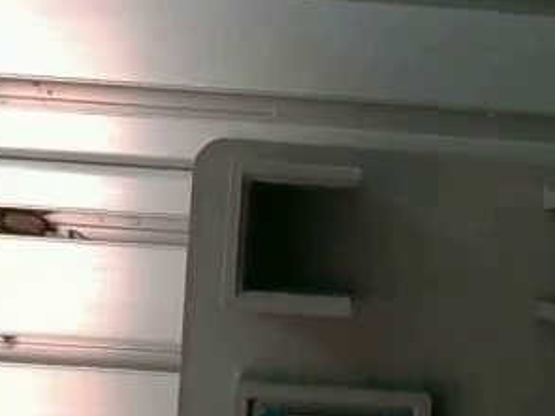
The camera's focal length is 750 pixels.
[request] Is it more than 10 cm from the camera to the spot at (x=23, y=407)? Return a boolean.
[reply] true
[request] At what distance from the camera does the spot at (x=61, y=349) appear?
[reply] 23.6 cm
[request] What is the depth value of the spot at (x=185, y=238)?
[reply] 23.5 cm
